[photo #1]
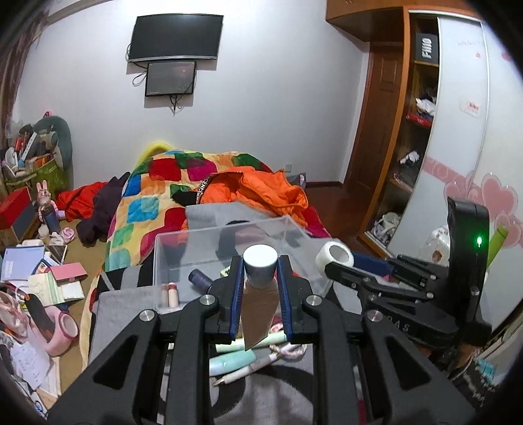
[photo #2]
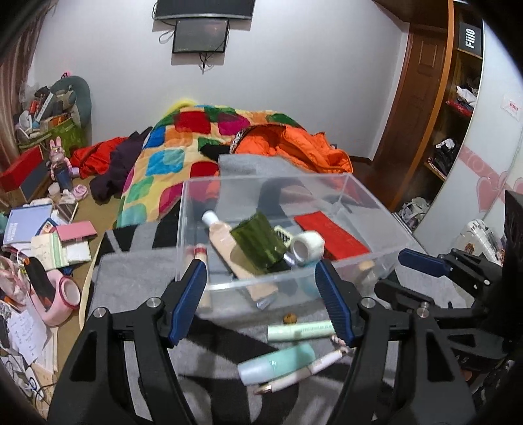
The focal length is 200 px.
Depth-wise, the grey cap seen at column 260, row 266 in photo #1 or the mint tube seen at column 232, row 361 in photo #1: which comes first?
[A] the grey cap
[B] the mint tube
[A]
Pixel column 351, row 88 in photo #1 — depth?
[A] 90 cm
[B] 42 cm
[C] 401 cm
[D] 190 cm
[D]
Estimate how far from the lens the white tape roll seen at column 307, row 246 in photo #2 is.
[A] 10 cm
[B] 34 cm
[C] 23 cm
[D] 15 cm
[C]
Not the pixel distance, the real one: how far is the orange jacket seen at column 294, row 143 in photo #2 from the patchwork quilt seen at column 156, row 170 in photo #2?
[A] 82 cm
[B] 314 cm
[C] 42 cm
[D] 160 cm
[C]
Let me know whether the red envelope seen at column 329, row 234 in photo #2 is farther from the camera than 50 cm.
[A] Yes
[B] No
[B]
